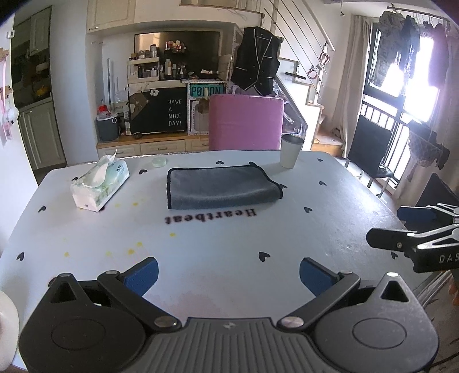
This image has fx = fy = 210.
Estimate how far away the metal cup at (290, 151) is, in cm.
68.2
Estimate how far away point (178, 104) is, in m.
1.93
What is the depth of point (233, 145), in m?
2.00
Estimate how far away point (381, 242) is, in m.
0.16
